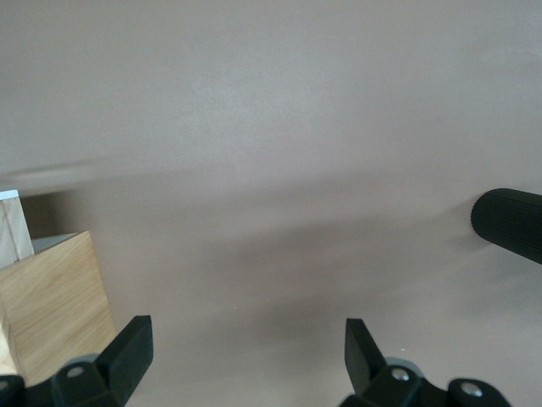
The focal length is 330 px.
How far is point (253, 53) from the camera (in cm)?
50.6
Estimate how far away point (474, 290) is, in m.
0.590
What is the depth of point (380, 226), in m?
0.562
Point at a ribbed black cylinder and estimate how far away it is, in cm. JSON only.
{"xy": [505, 215], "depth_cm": 49.2}
